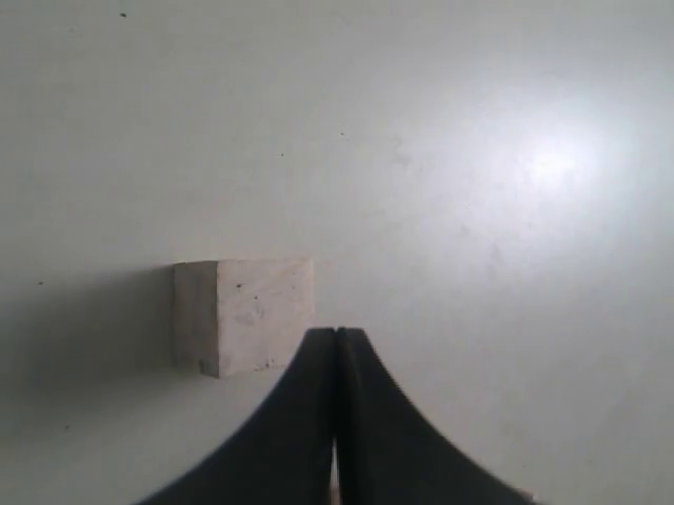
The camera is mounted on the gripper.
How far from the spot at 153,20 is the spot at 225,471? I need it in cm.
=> 19.8 cm
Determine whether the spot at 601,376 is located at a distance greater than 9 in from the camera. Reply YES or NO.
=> YES
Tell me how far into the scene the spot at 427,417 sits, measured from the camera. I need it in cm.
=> 28.6 cm
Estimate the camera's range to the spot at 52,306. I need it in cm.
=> 18.0 cm
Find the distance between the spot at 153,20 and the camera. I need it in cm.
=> 21.3 cm
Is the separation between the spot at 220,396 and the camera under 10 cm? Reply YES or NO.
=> NO
